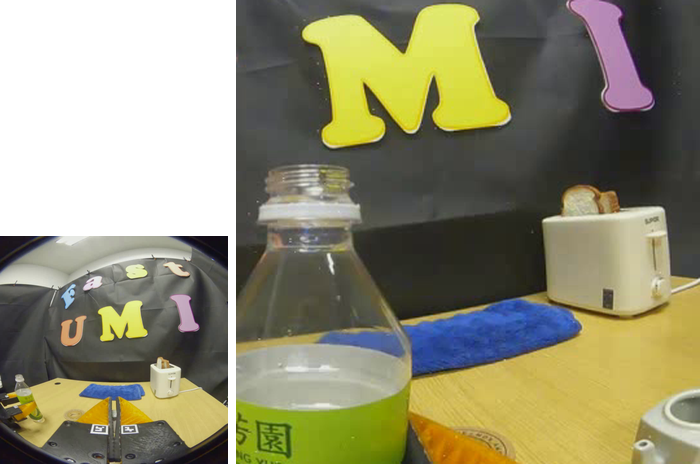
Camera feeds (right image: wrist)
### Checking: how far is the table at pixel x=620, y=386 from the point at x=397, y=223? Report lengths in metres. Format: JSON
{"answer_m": 0.405}

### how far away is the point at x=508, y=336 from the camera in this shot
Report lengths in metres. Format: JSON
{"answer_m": 0.469}

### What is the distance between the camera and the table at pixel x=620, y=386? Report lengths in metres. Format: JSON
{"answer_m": 0.328}

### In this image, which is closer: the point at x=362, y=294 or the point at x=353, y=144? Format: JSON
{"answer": "point at x=362, y=294"}

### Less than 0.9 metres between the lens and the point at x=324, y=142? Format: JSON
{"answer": true}

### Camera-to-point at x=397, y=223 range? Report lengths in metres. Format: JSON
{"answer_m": 0.602}

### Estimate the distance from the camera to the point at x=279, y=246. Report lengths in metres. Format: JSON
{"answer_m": 0.095}

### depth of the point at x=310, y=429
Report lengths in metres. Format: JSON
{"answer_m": 0.079}

